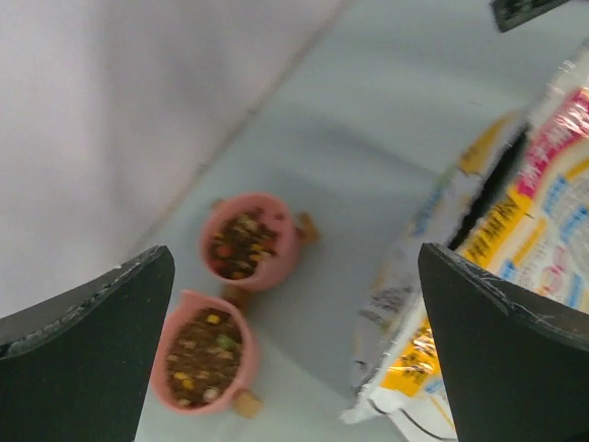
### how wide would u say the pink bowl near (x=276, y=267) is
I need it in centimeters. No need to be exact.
around 13 centimeters

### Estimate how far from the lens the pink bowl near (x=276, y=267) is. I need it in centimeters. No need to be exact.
around 53 centimeters

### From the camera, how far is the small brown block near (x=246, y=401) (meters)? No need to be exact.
around 0.46 meters

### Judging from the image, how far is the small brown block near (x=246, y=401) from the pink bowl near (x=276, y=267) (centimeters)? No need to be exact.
around 15 centimeters

